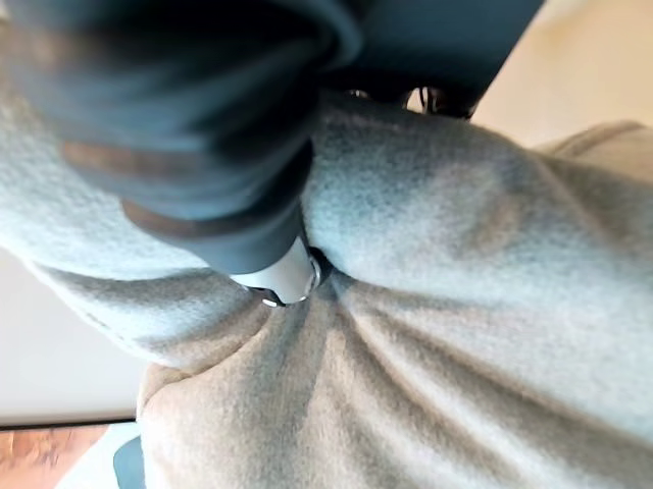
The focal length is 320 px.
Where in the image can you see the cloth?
(459, 307)

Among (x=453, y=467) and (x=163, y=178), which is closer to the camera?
(x=163, y=178)

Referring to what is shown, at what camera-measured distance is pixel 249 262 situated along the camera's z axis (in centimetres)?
7.8

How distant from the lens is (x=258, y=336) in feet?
0.341

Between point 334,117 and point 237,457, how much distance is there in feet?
0.332

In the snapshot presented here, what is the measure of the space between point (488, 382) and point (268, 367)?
0.218 ft

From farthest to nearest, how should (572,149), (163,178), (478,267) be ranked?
(572,149) > (478,267) > (163,178)

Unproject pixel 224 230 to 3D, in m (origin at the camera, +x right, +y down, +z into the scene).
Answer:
(-0.018, -0.006, 0.067)

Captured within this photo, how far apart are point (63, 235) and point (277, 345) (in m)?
0.065

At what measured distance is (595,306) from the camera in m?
0.084

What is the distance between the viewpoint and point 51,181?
6.6cm

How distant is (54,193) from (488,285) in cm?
10.3

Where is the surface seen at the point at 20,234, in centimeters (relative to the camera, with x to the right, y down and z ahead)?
(-6.5, -0.6, 7.2)

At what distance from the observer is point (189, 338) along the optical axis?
100mm

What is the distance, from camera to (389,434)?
100 mm

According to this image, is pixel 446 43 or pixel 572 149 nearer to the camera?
pixel 446 43

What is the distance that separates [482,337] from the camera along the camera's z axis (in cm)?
9.2

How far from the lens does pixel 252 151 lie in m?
0.058
